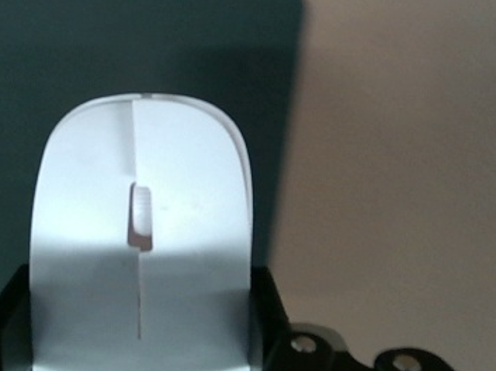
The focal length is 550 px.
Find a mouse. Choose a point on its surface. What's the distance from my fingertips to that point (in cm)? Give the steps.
Where the fingertips would meet: at (143, 310), depth ≈ 16.4 cm
Mouse: at (142, 217), depth ≈ 13.2 cm
Forward = object depth − fingertip depth = 13.2 − 16.4 = -3.2 cm
Right of the fingertips ≈ 0.2 cm
Down from the fingertips ≈ -3.5 cm
Distance = √(forward² + right² + down²) = √((-3.2)² + 0.2² + (-3.5)²) = 4.7 cm
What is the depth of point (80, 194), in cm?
13.3
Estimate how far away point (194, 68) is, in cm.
21.8
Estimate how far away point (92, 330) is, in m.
0.132
